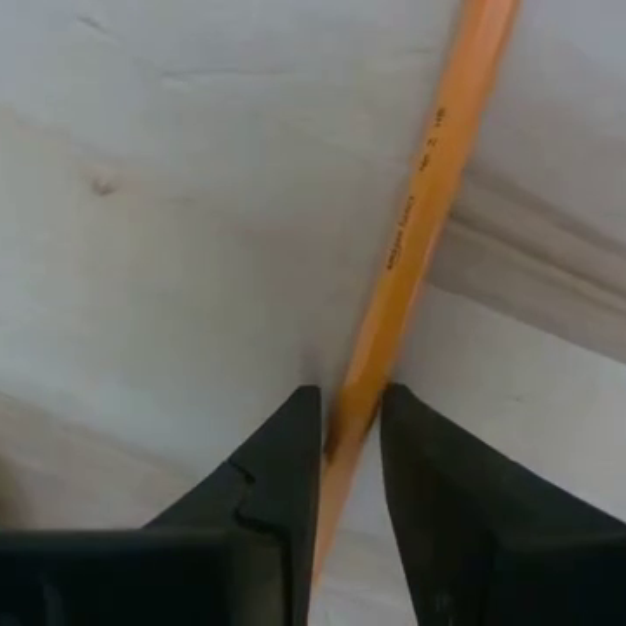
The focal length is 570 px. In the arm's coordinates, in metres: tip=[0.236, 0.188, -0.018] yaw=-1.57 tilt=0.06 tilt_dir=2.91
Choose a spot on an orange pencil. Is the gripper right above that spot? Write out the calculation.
Orange pencil: at (451, 119)
Where the gripper would land: (347, 412)
Offset right in the picture ≈ 0.014 m
Offset up in the picture ≈ 0.053 m
Picture right, in the arm's axes = (cos(yaw), sin(yaw)) = (cos(-1.57), sin(-1.57)) = (0.001, -1.000)
Picture up, in the arm's axes = (-sin(yaw), cos(yaw)) = (1.000, 0.001)
Move = offset right × picture right + offset up × picture up = 0.014 × (0.001, -1.000) + 0.053 × (1.000, 0.001) = (0.053, -0.014) m
Target = tip + move = (0.236, 0.188) + (0.053, -0.014) = (0.289, 0.174) m
Distance to move = √(0.053² + (-0.014)²) = 0.055 m
Lined up (within 0.02 m)? 0.055 ≥ 0.02, so no
